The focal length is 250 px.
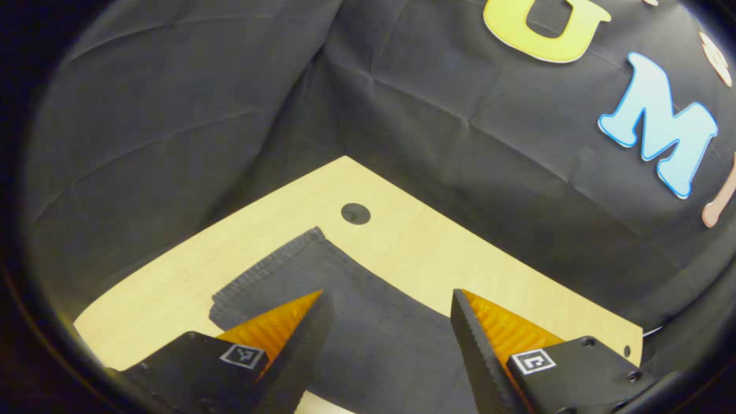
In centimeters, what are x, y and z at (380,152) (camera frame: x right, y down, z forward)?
(4.5, -22.0, 86.4)

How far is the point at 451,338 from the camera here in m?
0.315

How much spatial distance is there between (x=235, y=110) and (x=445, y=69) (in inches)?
29.54

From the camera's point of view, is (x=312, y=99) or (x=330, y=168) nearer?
(x=330, y=168)

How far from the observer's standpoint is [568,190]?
0.468 m

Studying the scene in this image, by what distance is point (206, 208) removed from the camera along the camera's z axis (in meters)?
0.935

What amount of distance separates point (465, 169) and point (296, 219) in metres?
0.482

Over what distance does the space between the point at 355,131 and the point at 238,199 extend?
0.677m

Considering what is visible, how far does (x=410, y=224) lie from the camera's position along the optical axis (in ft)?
1.672

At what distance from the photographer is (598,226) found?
1.416 ft

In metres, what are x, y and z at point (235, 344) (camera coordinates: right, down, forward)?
(-0.054, 0.062, 0.073)

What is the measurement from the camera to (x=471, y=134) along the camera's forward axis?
0.600m

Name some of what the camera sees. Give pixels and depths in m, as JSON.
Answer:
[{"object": "wooden table", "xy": [437, 251], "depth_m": 0.464}, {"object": "jeans", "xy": [366, 329], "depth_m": 0.305}, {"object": "black cloth wall", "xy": [219, 102], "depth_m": 0.689}]

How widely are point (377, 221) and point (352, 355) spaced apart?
294 millimetres

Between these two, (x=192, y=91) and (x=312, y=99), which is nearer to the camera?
(x=192, y=91)

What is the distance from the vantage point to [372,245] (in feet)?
1.440

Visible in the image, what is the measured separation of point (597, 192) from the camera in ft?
1.357

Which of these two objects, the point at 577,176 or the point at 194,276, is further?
the point at 577,176
